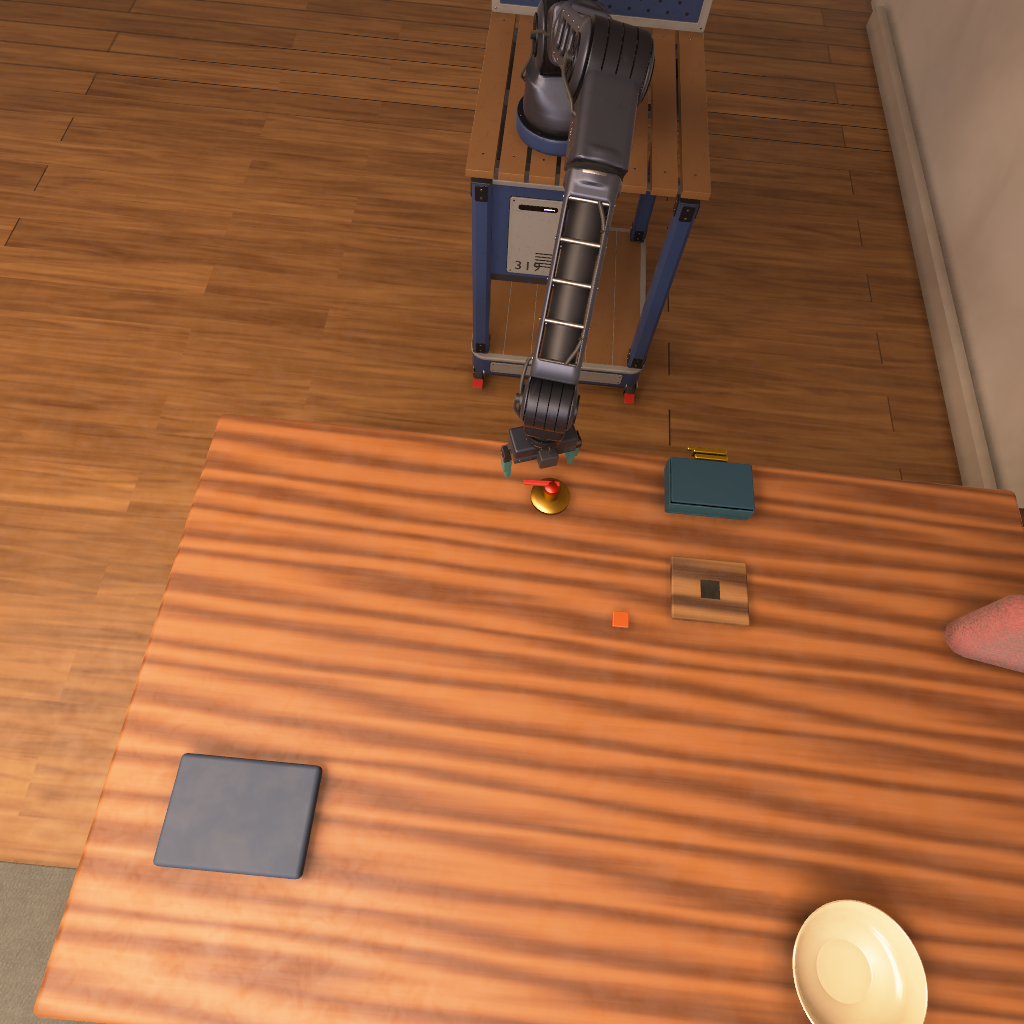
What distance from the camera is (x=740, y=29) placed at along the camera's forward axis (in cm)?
324.2

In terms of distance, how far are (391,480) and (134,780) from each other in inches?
25.60

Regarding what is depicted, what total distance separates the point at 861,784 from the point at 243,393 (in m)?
2.030

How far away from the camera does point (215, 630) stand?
1.200 m

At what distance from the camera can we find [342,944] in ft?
3.329

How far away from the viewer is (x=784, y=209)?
2755mm

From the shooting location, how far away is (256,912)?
3.369 feet

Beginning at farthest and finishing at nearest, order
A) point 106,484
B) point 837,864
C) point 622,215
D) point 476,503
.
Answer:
point 622,215, point 106,484, point 476,503, point 837,864

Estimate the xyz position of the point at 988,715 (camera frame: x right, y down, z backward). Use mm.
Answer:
(820, 350, -1197)

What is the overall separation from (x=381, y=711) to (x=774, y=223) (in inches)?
97.41

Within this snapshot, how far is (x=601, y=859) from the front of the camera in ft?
3.532

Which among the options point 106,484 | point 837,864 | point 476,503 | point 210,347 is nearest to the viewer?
point 837,864

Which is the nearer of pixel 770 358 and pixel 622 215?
pixel 770 358

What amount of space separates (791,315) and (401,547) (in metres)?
1.910

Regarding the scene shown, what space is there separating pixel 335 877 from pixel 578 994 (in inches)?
15.45

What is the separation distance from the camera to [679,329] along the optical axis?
2.477m

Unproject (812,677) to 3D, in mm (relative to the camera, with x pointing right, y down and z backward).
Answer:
(523, 288, -1211)

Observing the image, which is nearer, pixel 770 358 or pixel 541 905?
pixel 541 905

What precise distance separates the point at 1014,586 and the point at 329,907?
51.88 inches

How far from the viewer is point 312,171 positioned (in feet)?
8.952

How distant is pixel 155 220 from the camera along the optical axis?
101.78 inches

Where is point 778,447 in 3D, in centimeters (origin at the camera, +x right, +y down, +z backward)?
(87.6, -21.2, -228.8)

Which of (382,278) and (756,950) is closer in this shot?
(756,950)
